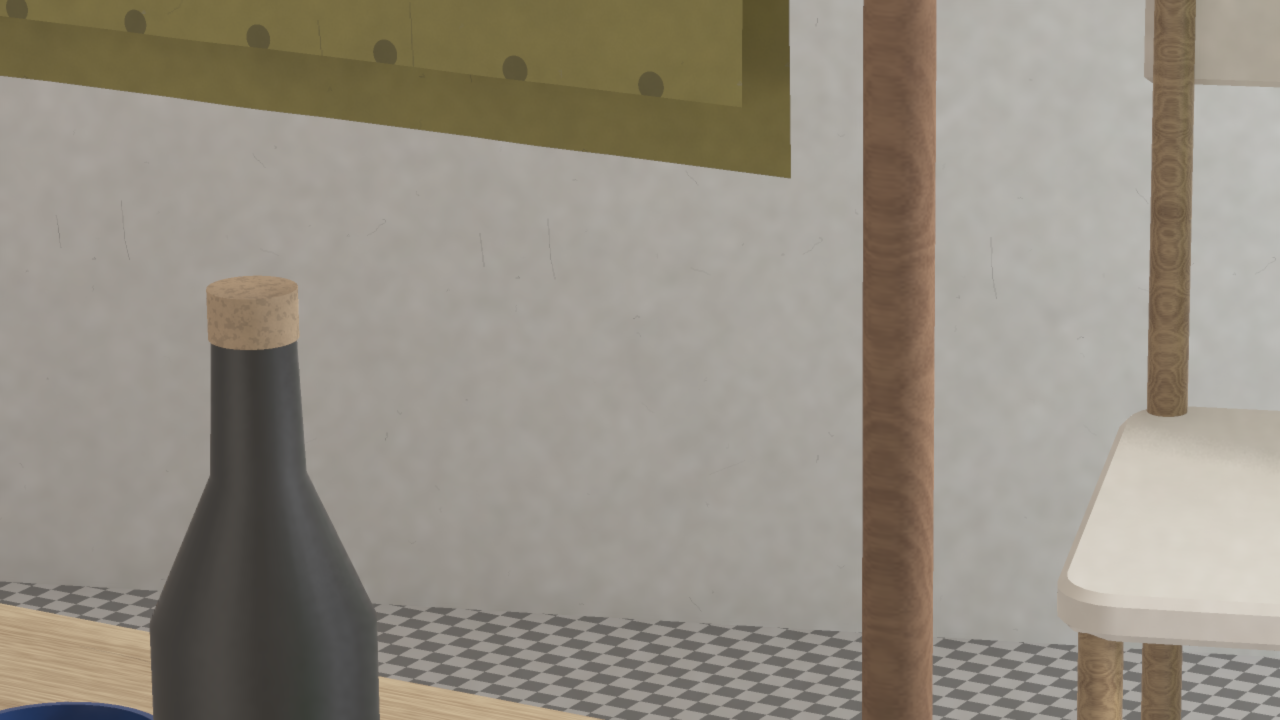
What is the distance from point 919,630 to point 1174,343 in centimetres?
158.5

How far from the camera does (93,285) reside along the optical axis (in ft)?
14.17

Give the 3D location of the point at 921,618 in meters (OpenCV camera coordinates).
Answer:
(0.100, 0.092, 1.713)

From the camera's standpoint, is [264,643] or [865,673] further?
[865,673]

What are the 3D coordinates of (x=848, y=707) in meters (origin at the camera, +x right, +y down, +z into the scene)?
(0.176, 0.294, 4.072)

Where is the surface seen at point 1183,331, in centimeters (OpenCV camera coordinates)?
(37.0, -1.9, 327.4)

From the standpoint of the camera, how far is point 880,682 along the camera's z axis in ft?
5.64

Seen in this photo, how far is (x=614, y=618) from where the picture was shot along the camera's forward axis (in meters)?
4.30

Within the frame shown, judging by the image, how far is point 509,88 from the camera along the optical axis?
1774 mm

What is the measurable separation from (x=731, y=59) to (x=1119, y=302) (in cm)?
247.2

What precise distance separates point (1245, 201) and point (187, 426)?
97.7 cm

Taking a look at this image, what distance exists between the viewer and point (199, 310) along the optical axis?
4304 mm

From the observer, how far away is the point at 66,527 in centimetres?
438.9

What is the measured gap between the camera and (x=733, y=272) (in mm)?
4189

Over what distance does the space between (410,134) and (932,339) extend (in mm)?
2552

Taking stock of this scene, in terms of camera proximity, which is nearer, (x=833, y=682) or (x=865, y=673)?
(x=865, y=673)

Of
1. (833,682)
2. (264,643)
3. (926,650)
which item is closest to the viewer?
(264,643)

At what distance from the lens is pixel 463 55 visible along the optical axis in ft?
5.71

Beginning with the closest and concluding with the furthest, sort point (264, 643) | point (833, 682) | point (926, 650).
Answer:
point (264, 643), point (926, 650), point (833, 682)

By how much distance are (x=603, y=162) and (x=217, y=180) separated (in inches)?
13.87

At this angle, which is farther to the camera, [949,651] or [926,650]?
[949,651]

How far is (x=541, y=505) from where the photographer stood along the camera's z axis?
4.29 m

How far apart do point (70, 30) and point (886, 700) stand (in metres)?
0.43
